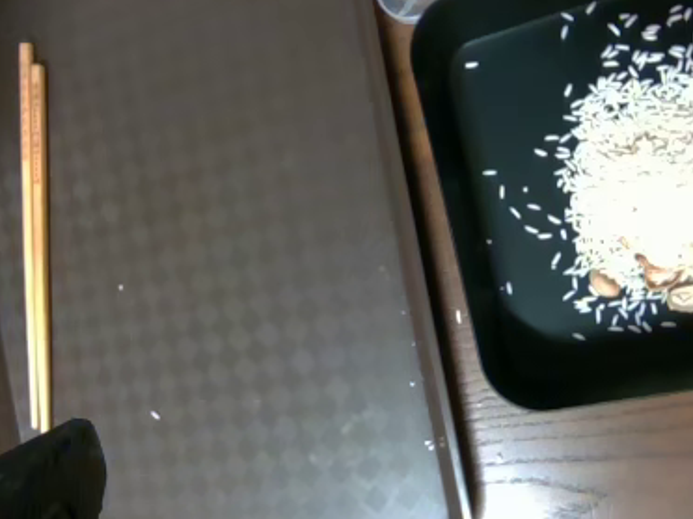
camera range to pixel [660, 58] (mm): 263
camera range to pixel [408, 160] (mm): 306
camera range to pixel [176, 430] (mm): 363
camera range to pixel [97, 352] (mm): 380
camera range to pixel [276, 473] (mm): 341
